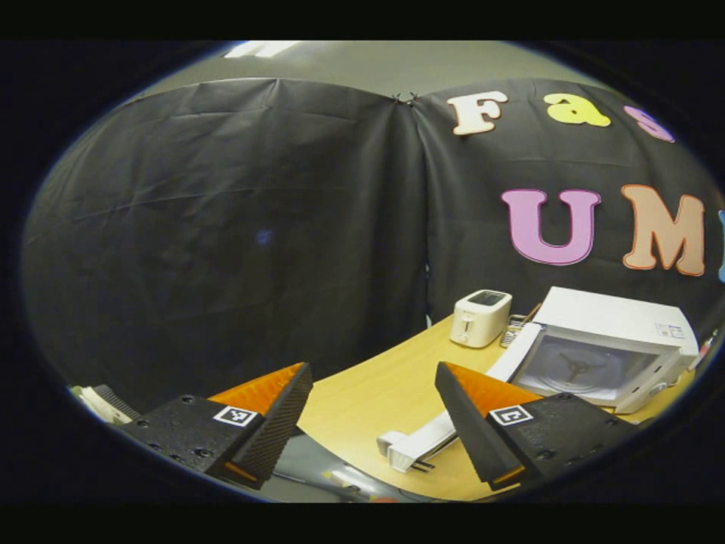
(1) Which object has the greater depth, point 350,215 or point 245,180?
Solution: Point 350,215.
(2) how far away is point 299,212 from point 245,180
Answer in centimetres.
Solution: About 19.4cm.
(3) Estimate the distance that separates point 350,215 and point 501,169. Answer in centimetres.
Solution: About 52.7cm.
